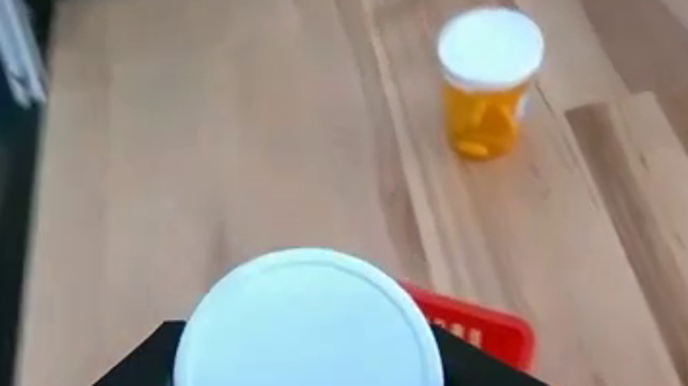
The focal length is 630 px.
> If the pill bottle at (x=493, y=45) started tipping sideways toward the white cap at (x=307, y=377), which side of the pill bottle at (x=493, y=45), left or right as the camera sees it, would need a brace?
left
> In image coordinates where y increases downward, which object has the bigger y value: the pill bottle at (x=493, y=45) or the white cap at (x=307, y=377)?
the white cap
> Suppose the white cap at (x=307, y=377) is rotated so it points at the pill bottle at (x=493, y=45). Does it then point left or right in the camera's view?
right
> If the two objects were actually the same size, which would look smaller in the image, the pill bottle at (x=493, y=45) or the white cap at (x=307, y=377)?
the pill bottle
